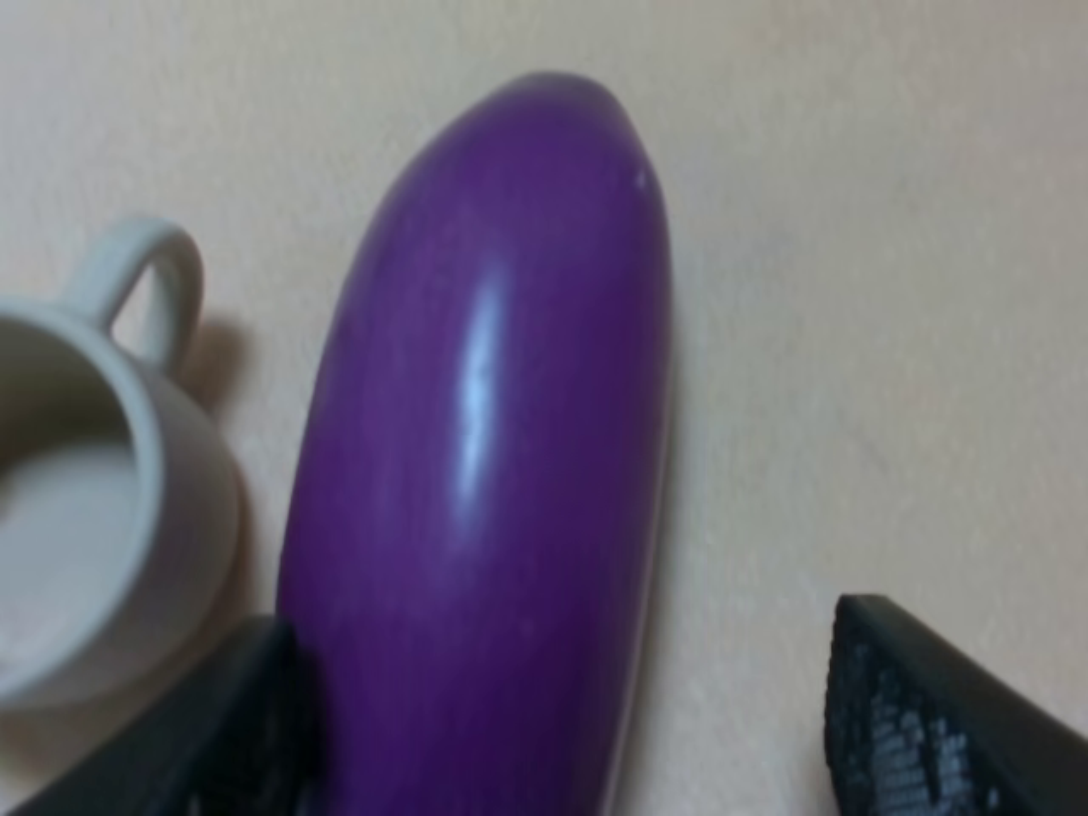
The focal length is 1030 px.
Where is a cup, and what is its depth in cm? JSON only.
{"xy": [119, 488], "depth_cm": 16.7}
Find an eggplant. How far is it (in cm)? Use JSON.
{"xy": [470, 543], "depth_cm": 11.0}
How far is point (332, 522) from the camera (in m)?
0.115
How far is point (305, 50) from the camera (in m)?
0.186
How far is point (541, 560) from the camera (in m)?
0.112
